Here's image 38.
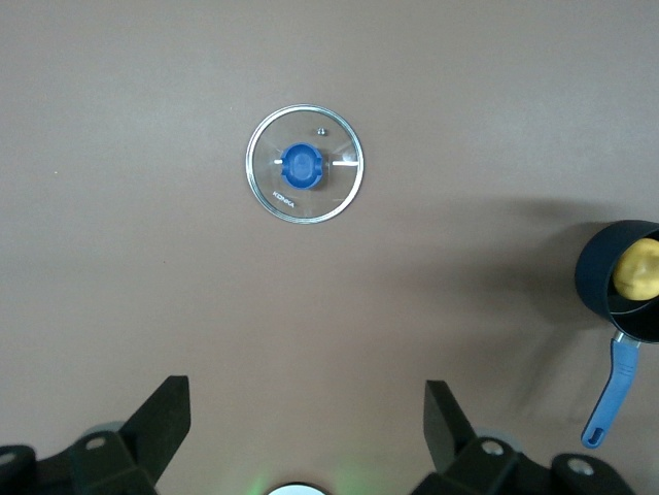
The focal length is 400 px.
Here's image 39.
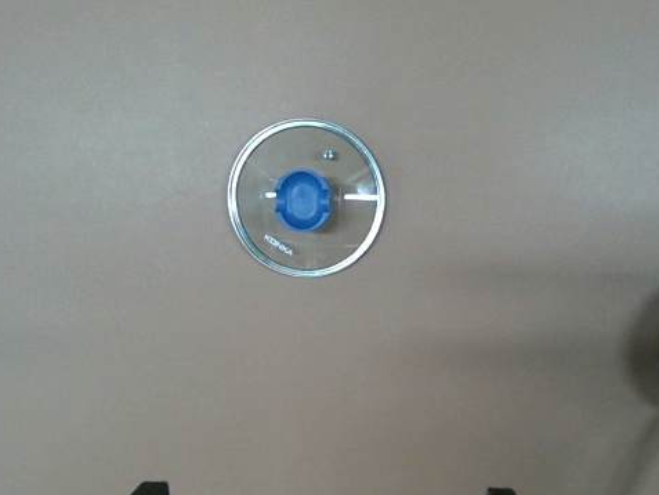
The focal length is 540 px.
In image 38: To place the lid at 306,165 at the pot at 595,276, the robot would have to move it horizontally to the right in the image.
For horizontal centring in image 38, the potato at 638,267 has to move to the left.
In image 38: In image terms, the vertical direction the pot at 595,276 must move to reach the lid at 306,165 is up.
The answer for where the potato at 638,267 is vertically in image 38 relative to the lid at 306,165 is down.
